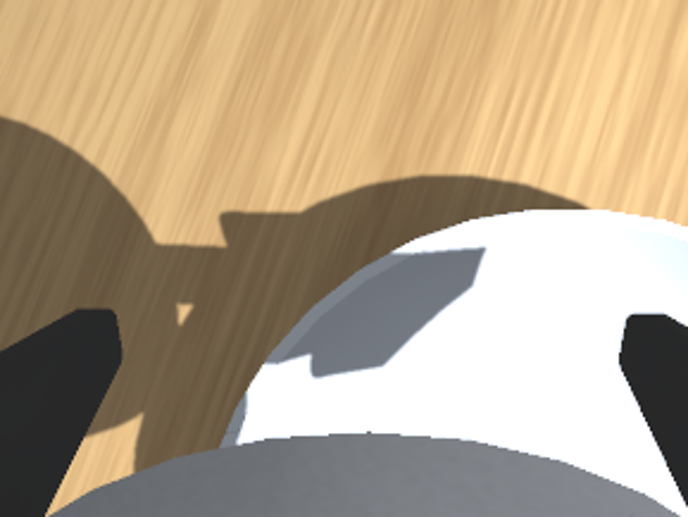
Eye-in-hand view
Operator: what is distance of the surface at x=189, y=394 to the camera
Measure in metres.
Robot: 0.202m, roughly.
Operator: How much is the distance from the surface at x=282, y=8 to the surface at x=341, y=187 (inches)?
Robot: Roughly 2.4in.
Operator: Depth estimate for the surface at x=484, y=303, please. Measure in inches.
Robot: Roughly 6.9in.
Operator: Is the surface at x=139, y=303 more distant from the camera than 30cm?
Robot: no
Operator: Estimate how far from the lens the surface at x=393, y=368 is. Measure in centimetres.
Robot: Roughly 17.9cm.
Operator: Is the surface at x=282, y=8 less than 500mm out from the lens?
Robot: yes
